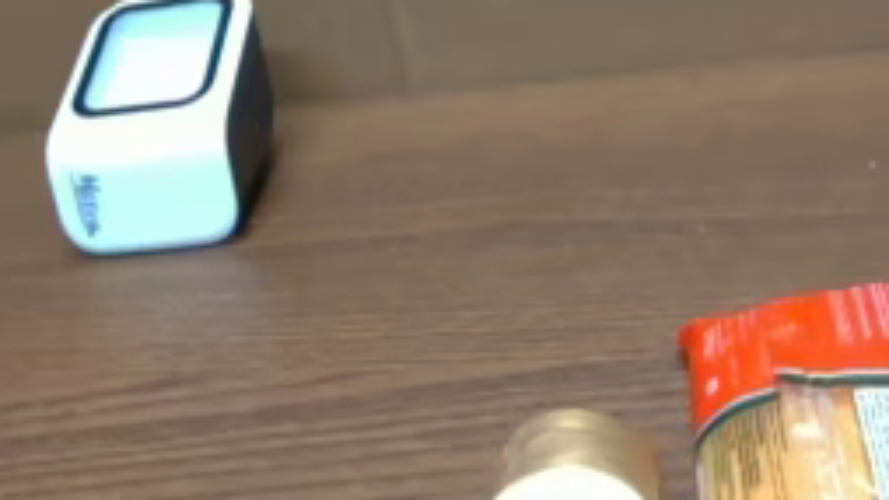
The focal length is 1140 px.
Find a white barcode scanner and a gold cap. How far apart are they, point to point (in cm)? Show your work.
White barcode scanner: pixel (159, 138), depth ≈ 52.4 cm
Gold cap: pixel (572, 435), depth ≈ 30.5 cm
Difference across the image ≈ 18.3 cm
Depth difference = 52.4 - 30.5 = 21.9 cm
Distance = sqrt(difference across the image^2 + depth difference^2) = sqrt(18.3^2 + 21.9^2) = 28.5 cm
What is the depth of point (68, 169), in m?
0.53
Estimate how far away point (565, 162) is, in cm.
55.1
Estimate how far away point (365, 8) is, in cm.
65.2
